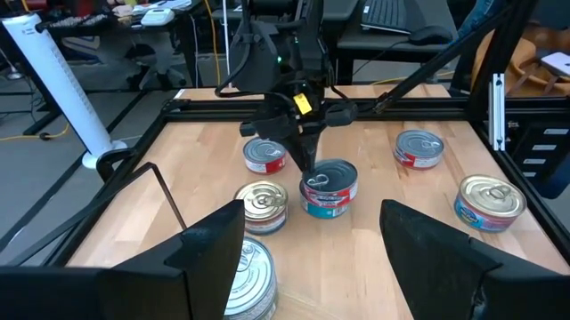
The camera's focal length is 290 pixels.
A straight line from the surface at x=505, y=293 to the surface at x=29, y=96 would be 415.0 cm long.
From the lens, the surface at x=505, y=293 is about 5.3 cm away.
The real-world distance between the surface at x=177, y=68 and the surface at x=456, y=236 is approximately 341.2 cm.
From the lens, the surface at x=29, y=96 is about 303.8 cm away.
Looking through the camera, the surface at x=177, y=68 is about 308.6 cm away.
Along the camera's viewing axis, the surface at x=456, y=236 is 7.4 cm out.
